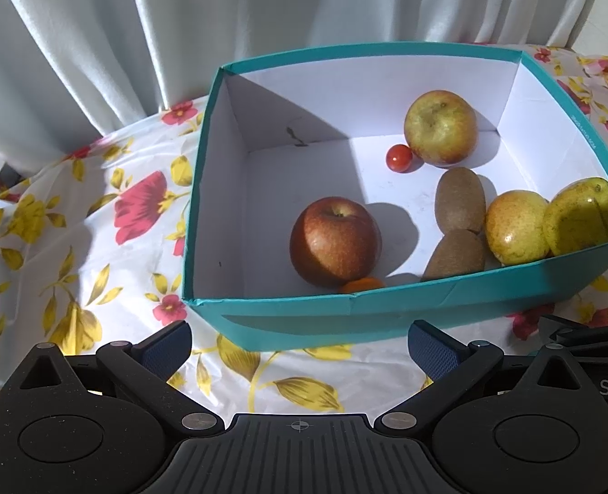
How distant is point column 449, row 178 from the teal box at column 388, row 309? Tell me briefly.
Answer: Best guess: 15.1 cm.
How distant is point column 130, row 437 from point column 176, row 38? Tell me briefly.
Answer: Best guess: 37.0 cm.
How distant is point column 348, row 118 from point column 538, row 56? Tell me briefly.
Answer: Best guess: 39.6 cm.
How distant is point column 152, row 390 from point column 17, row 349? Tell me briefly.
Answer: Best guess: 33.8 cm.
distance from camera to point column 348, row 118? Tell me briefly.
Answer: Maybe 30.9 cm.
How far into the scene is the teal box at column 388, row 309, counting from the camera? Tell me briefly.
Answer: Around 16.3 cm.
